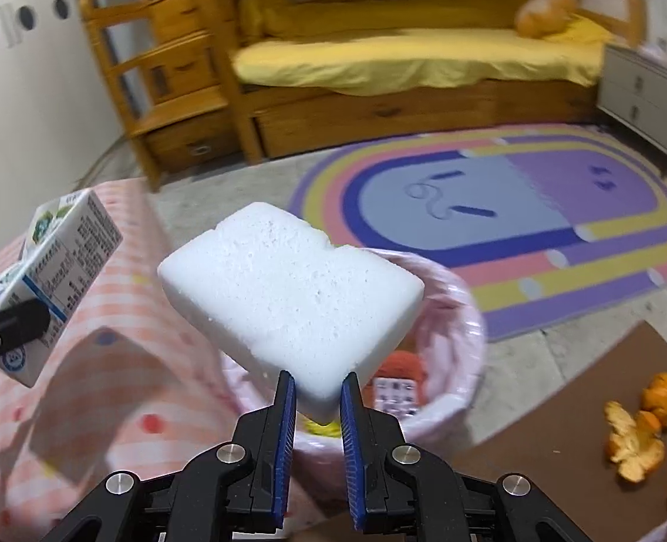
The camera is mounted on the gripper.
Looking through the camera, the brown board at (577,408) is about 24.5 centimetres away.
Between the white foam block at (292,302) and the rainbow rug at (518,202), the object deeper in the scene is the rainbow rug.
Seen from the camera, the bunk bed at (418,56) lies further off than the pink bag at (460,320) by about 72.3 centimetres.
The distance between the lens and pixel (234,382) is 33.9 centimetres.
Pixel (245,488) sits 6.3 centimetres from the camera.
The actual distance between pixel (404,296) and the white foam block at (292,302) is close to 4.2 centimetres.
